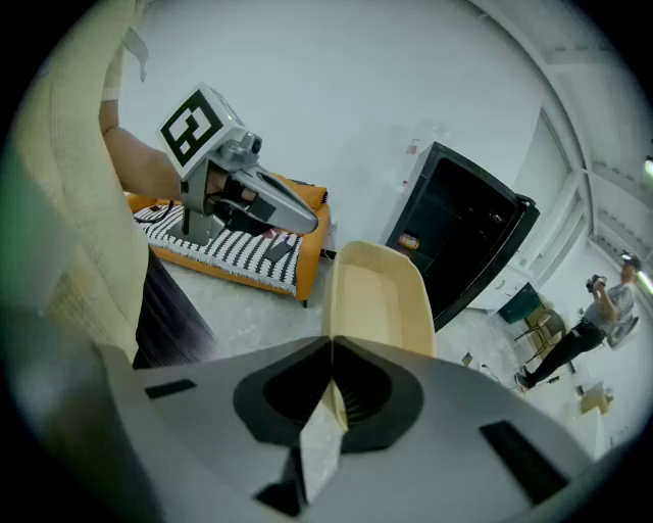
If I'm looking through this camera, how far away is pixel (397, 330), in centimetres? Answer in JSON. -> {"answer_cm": 17.5}
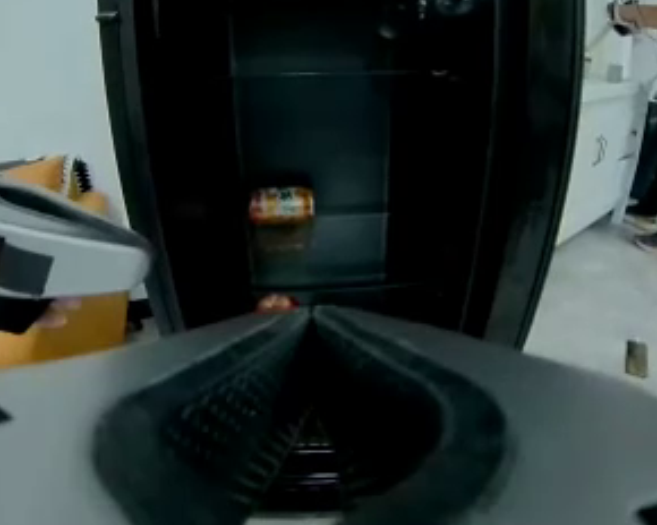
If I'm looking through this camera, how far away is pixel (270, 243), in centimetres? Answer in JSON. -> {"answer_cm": 64.5}
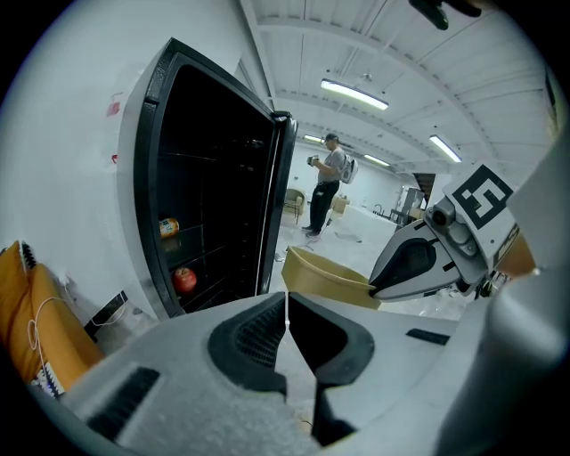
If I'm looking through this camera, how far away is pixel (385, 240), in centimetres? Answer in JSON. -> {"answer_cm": 270.9}
